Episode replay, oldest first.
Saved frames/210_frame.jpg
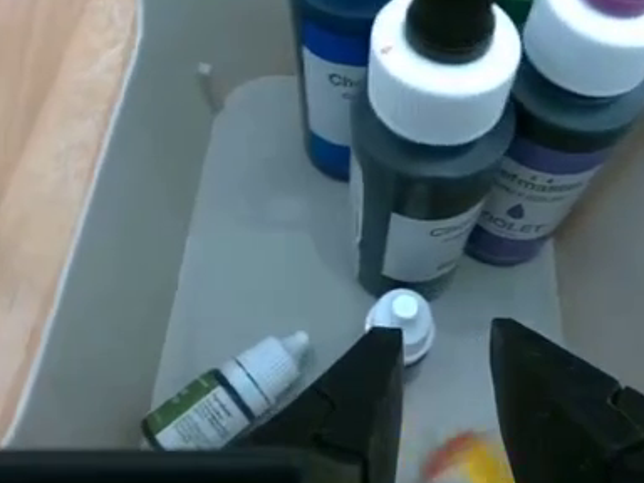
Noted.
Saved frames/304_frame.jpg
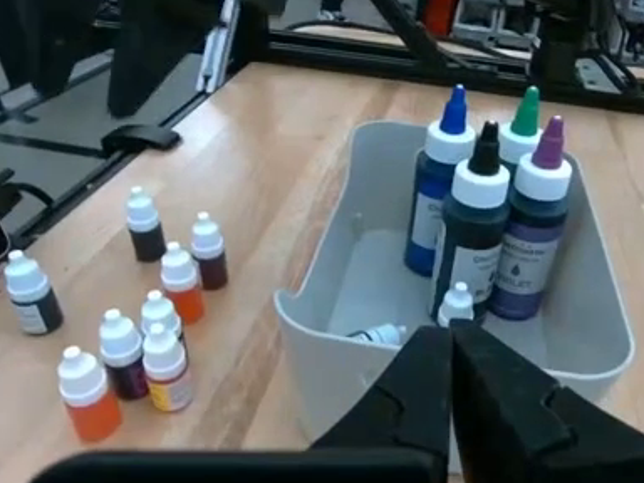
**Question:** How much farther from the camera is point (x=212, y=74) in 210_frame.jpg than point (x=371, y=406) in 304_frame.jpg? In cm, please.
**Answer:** 12.6 cm

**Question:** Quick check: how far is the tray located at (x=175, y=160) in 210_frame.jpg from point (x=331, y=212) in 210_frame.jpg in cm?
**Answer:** approx. 5.2 cm

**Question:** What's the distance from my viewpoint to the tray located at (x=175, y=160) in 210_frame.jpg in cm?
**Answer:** approx. 17.5 cm

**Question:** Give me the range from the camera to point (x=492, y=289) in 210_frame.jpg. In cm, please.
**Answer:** approx. 17.3 cm

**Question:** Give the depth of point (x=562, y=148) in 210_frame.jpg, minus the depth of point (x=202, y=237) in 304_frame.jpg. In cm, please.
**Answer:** -20.4 cm

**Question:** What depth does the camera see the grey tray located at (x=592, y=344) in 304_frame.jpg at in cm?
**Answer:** approx. 22.3 cm

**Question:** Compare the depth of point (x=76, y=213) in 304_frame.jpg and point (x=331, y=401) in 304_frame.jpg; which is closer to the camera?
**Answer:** point (x=331, y=401) in 304_frame.jpg

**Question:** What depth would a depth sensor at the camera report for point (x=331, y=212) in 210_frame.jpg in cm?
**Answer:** approx. 18.8 cm

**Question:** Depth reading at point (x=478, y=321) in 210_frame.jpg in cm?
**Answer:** approx. 16.9 cm

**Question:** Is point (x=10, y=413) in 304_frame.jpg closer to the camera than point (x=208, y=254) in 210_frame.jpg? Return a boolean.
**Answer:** false

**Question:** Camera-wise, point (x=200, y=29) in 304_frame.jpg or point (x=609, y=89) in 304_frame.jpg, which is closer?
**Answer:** point (x=200, y=29) in 304_frame.jpg

